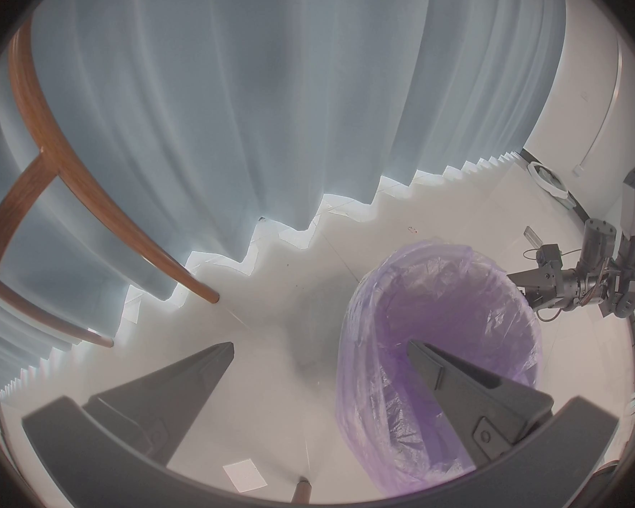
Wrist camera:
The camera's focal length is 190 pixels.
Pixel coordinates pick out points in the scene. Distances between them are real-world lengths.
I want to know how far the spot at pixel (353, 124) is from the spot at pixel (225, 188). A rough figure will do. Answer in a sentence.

From the spot at pixel (353, 124) to the spot at pixel (225, 188) it is 30 centimeters.

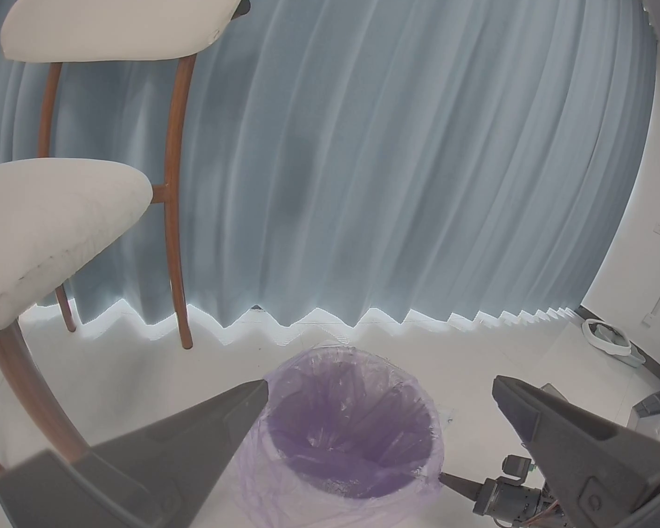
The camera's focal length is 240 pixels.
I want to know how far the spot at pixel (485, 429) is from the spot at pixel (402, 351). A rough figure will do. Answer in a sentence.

From the spot at pixel (485, 429) to the spot at pixel (402, 351) it is 35 centimeters.

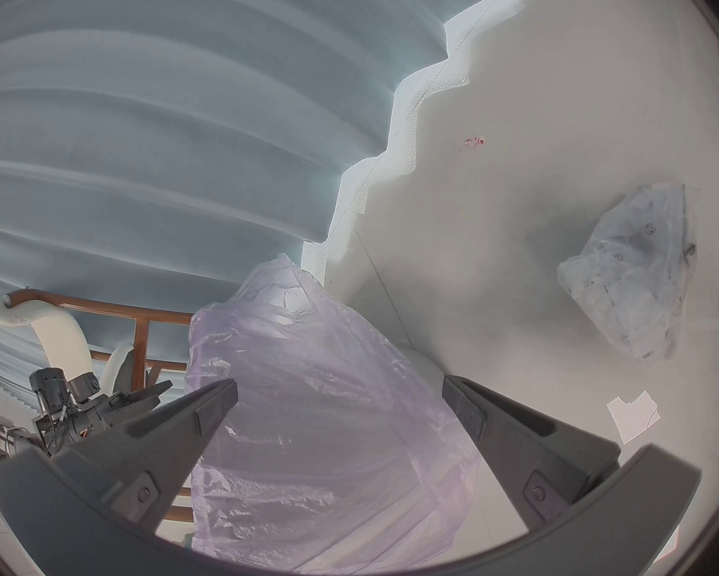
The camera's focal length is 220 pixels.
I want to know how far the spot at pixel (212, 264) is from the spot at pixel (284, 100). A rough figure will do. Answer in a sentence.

From the spot at pixel (212, 264) to the spot at pixel (284, 100) it is 37 centimeters.

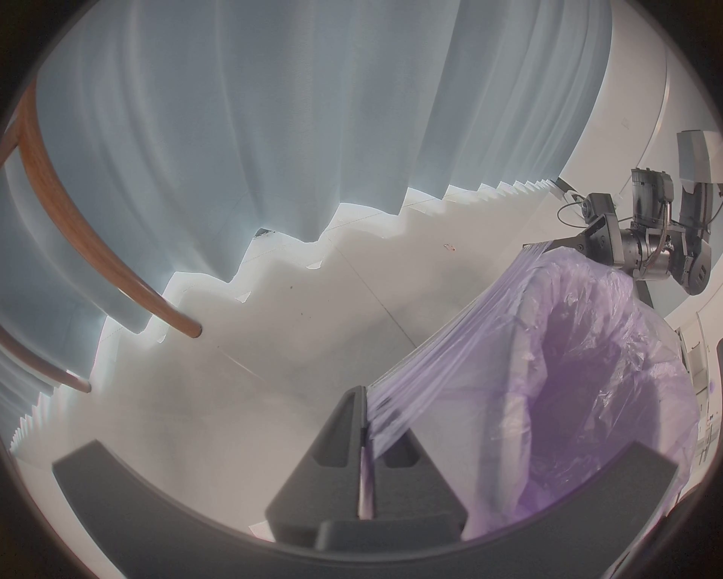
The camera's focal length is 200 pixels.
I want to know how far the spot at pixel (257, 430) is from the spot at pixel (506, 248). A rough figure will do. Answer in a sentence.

From the spot at pixel (257, 430) to the spot at pixel (506, 248) it is 70 centimeters.

